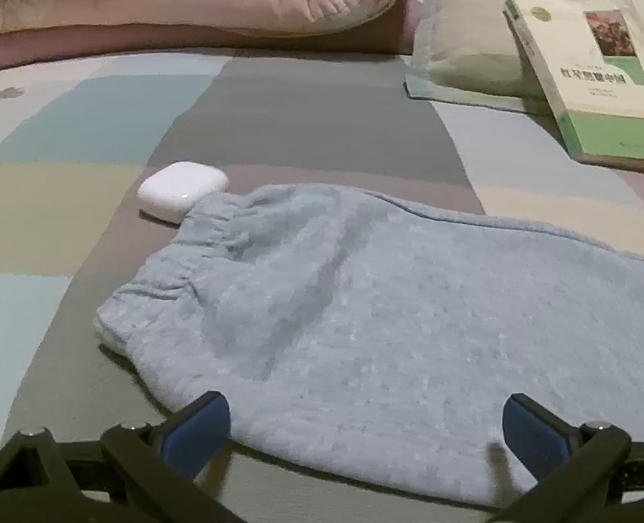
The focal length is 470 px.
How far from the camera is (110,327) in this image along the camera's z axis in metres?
0.18

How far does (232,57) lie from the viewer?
0.58m

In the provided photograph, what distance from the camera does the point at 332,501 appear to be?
14.1 cm

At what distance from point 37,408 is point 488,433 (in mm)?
182

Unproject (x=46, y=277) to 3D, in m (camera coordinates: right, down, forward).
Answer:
(-0.150, 0.007, 0.220)

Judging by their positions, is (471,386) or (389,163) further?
(389,163)

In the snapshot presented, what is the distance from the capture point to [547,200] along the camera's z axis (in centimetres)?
31.9

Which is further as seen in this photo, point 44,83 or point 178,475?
point 44,83

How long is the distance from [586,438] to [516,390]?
0.10m

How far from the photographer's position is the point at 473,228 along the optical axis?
0.909 feet

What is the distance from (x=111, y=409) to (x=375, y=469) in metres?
0.10

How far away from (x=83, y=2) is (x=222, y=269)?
616 millimetres

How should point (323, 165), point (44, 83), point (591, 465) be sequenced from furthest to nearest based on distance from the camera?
point (44, 83), point (323, 165), point (591, 465)

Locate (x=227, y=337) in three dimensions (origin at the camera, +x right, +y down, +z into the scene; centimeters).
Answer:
(-4.0, 3.2, 19.3)

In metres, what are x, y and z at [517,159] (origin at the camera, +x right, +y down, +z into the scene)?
(0.167, -0.090, 0.370)

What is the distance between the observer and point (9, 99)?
0.47 metres

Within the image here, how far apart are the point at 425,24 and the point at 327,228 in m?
0.44

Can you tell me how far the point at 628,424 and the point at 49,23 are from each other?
84.7 cm

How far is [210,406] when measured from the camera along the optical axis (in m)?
0.13

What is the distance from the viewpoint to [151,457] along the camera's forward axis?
79 millimetres

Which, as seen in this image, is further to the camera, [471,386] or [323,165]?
[323,165]

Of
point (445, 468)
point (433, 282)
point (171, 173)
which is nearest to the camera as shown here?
point (445, 468)

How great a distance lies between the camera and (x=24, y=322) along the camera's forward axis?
0.636ft
